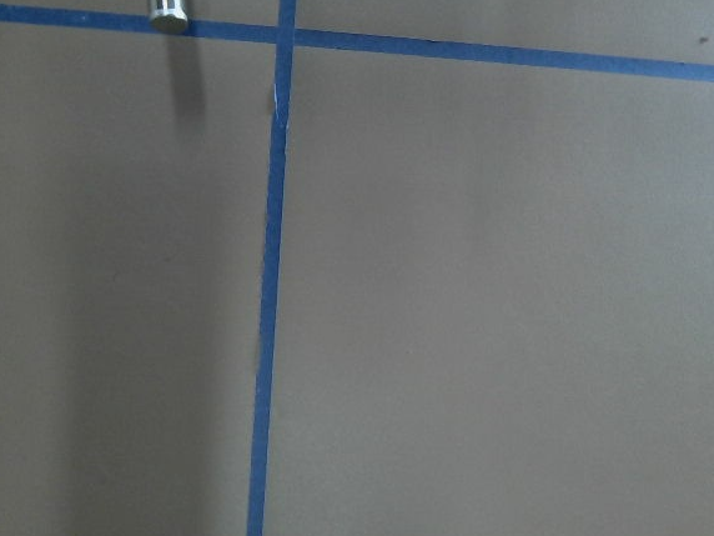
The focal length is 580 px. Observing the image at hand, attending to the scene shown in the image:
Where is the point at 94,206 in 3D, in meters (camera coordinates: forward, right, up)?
(0.348, -0.157, 0.037)

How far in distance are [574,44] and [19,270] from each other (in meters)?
0.365

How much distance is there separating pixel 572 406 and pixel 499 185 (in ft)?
0.487

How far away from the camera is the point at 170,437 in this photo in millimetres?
356

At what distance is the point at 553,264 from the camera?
36.2cm

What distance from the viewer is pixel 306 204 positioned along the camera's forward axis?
1.159 ft

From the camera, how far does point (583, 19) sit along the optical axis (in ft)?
1.169

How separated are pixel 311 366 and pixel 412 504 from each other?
0.109 metres

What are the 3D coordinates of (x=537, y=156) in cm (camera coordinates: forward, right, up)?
(35.8, 11.2, 6.9)

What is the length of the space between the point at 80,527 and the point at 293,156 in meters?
0.263

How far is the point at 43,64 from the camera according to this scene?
1.125ft

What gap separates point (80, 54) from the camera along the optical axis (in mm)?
344

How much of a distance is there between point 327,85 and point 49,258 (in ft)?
0.644

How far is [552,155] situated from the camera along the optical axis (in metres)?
0.359

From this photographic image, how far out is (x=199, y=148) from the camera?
0.349 metres

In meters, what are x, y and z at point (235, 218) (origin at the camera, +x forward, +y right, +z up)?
(0.352, -0.074, 0.030)

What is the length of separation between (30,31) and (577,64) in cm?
32.9

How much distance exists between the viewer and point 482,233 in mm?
359
